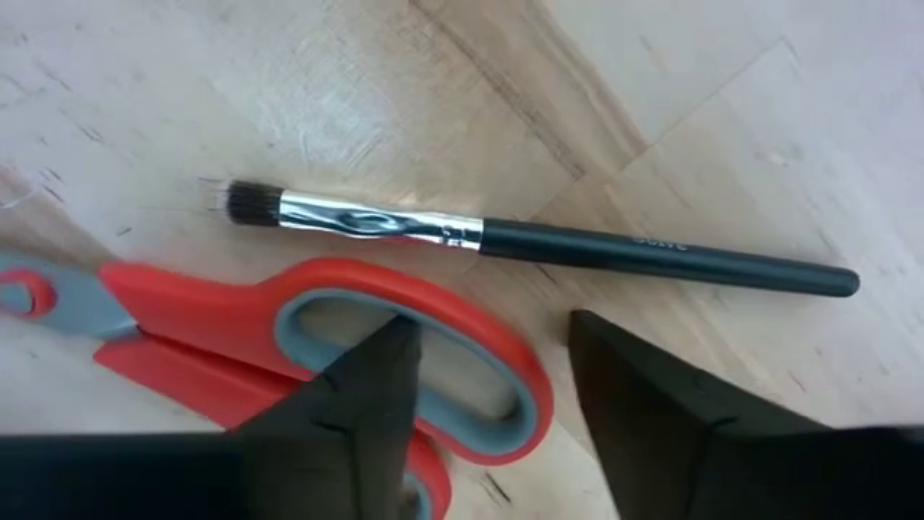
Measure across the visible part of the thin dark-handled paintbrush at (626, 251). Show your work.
Actual size ≈ 13.0 cm
Edges: (225, 200), (859, 281)
Size in the image = √((859 - 225)² + (281 - 200)²) = 639 px
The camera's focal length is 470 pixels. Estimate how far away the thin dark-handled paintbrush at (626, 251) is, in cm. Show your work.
Depth = focal length · actual size / size in the image = 470 · 13.0 / 639 = 9.6 cm
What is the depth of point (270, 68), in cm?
8.5
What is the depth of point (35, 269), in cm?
9.5
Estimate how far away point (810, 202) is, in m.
0.096
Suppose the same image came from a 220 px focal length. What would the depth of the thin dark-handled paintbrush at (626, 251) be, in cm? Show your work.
Depth = focal length · actual size / size in the image = 220 · 13.0 / 639 = 4.5 cm
